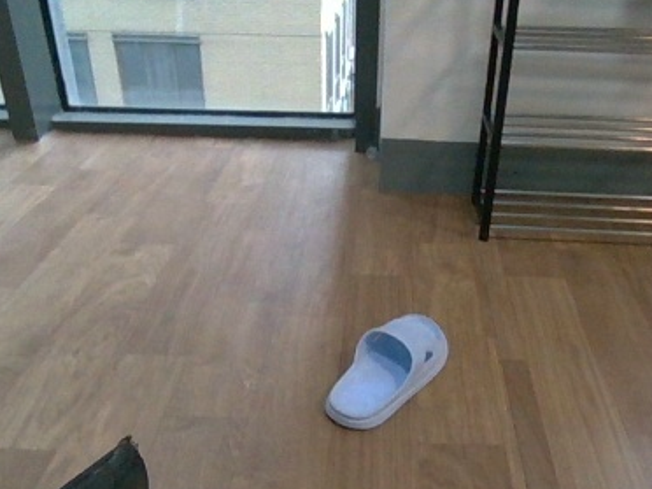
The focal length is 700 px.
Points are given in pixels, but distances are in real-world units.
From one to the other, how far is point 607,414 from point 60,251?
3.159 ft

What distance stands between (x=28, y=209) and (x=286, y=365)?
788 millimetres

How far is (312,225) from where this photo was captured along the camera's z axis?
1368mm

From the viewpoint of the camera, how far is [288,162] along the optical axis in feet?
5.600

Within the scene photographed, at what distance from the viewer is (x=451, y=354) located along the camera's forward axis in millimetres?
967

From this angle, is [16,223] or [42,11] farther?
[42,11]

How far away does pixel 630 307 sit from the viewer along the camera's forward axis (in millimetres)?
1069

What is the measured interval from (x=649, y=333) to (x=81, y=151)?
1382 millimetres

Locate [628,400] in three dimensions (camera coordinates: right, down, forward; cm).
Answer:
(39.2, 20.1, 87.0)

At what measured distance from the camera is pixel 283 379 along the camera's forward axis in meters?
0.925

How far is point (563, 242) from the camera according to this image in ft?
4.205

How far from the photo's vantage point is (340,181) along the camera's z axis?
1581 mm

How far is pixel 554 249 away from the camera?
49.42 inches

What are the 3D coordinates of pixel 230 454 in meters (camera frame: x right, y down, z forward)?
(-0.111, 0.245, 0.800)

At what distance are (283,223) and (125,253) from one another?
0.300m

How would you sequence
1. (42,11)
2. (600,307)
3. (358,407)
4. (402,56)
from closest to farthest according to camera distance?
(358,407) → (600,307) → (402,56) → (42,11)

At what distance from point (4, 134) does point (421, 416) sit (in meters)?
1.533

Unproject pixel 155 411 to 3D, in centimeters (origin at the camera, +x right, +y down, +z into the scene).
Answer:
(-21.4, 21.0, 87.4)

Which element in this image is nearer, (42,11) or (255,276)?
(255,276)

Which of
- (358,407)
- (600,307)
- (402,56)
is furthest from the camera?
(402,56)

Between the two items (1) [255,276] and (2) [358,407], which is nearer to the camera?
(2) [358,407]

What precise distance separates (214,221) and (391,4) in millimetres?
524

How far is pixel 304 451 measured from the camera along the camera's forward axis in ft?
2.634
